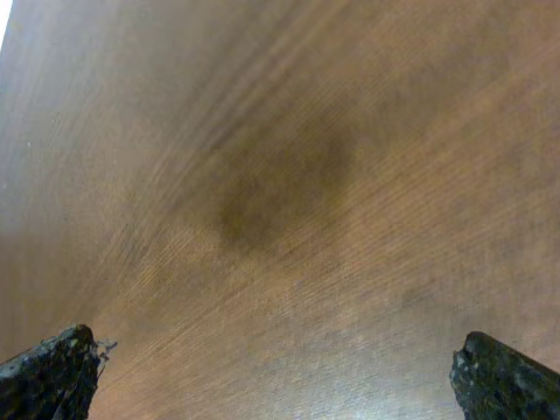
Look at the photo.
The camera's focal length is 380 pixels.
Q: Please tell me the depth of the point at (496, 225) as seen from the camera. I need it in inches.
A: About 4.7 in.
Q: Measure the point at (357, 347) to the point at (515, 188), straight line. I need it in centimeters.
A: approx 8.4 cm
